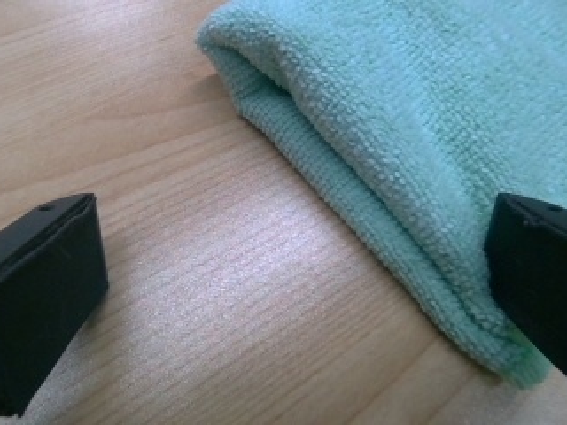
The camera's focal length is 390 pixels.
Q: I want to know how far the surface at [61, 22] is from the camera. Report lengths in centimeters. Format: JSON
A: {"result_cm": 12.7}
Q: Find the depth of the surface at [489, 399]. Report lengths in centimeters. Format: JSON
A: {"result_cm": 9.3}
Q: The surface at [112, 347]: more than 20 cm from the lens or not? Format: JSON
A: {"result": false}
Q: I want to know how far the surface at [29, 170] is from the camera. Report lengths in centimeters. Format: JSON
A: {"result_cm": 10.4}
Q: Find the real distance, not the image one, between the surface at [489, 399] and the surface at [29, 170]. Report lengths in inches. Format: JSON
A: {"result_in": 5.2}
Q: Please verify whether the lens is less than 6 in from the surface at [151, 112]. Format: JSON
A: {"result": true}
